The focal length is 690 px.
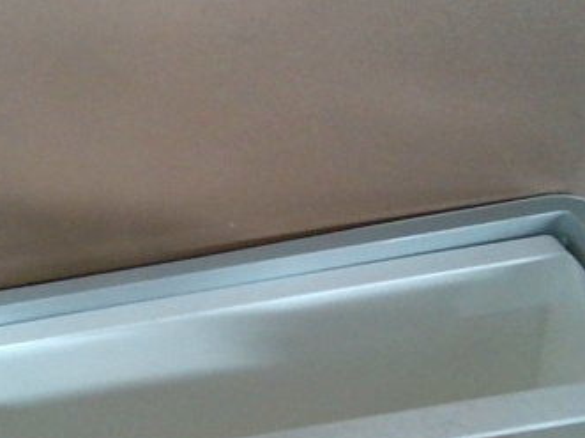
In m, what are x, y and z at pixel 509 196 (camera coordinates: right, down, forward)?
(0.076, -0.007, 0.251)

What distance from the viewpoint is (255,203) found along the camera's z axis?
237mm

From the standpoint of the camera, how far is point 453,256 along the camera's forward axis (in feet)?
0.773

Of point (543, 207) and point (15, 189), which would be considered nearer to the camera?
point (15, 189)

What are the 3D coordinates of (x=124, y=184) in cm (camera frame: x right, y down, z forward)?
(-5.6, -1.1, 22.6)

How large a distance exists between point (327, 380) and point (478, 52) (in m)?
0.121

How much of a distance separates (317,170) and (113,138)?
68 mm

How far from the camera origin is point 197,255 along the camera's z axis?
0.803 feet

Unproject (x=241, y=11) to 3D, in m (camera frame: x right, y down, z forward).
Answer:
(-0.015, -0.060, 0.203)

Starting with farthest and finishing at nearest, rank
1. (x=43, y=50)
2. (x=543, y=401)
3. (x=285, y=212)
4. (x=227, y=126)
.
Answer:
(x=285, y=212) → (x=227, y=126) → (x=43, y=50) → (x=543, y=401)

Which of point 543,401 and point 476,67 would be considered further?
point 476,67

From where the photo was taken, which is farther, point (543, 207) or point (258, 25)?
point (543, 207)

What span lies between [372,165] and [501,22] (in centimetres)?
5.7

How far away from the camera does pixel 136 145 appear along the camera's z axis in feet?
0.720

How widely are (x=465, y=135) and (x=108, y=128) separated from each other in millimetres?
116

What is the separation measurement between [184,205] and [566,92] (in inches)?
5.08

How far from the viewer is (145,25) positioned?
0.658 feet

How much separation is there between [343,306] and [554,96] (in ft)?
0.313

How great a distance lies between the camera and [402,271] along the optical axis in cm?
23.2

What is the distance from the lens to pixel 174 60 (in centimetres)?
20.7

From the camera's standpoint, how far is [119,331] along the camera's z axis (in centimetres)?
22.5

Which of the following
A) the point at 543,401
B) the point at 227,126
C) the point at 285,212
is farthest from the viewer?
the point at 285,212

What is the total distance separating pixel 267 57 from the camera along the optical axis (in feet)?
0.693
